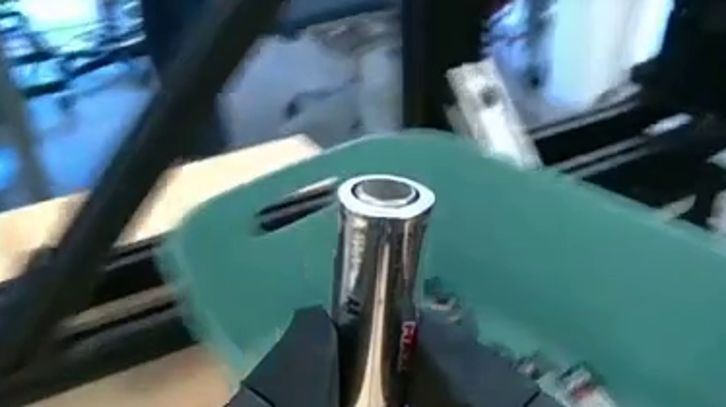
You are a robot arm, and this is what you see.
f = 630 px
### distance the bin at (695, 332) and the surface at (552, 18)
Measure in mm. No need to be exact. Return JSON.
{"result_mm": 2411}

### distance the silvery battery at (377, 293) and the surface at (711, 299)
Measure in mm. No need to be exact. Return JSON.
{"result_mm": 187}

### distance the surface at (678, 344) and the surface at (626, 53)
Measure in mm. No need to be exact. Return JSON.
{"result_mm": 2184}

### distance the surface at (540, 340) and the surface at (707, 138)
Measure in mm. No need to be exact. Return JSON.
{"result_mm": 236}

